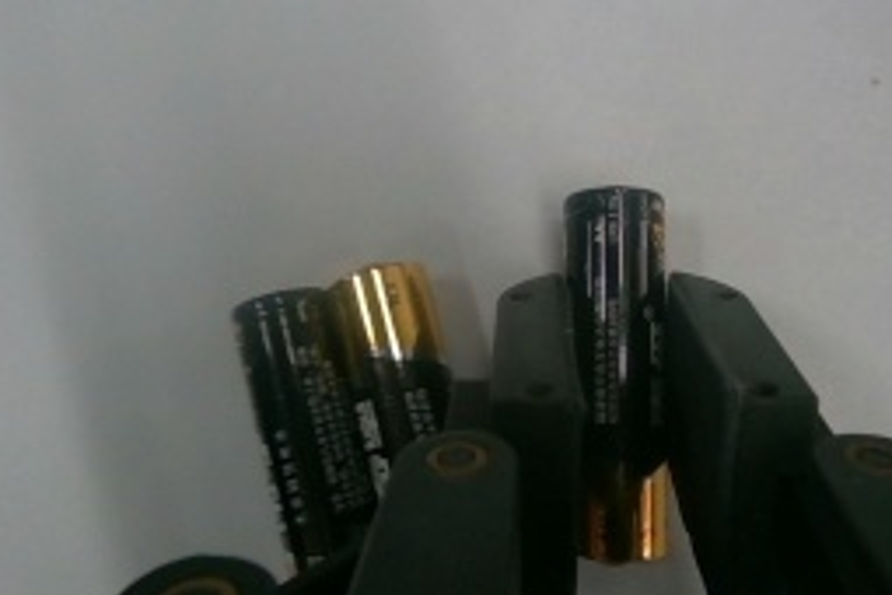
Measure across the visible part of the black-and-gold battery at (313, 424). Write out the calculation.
Physical size ≈ 1.2 cm
Edges: (263, 437), (351, 416)
Apparent size = √((351 - 263)² + (437 - 416)²) = 90 px
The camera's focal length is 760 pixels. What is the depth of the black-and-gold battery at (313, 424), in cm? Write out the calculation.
Distance = focal length · physical size / apparent size = 760 · 1.2 / 90 = 10.1 cm
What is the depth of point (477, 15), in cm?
12.0
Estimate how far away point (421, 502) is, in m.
0.06
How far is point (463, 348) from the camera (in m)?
0.12
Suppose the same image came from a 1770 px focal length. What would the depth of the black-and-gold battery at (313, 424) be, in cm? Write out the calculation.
Distance = focal length · physical size / apparent size = 1770 · 1.2 / 90 = 23.6 cm
